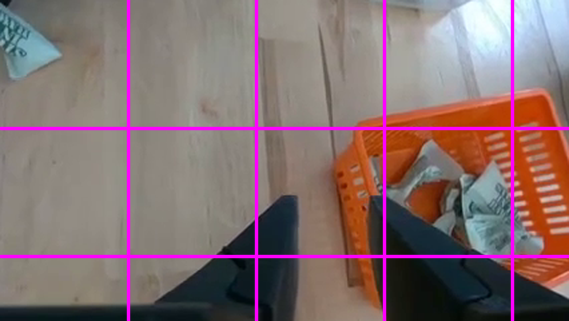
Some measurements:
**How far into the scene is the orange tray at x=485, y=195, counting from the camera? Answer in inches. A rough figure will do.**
11 in

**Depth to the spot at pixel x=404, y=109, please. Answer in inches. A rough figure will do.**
12 in

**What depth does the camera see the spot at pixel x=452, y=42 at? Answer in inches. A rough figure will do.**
13 in

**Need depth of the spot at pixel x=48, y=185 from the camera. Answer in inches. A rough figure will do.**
8 in

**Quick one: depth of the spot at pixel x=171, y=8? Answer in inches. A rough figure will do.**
10 in

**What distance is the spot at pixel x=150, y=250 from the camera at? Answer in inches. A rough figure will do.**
9 in

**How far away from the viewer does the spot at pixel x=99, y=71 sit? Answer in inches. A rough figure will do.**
9 in

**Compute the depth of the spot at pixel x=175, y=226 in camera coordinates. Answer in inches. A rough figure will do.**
9 in

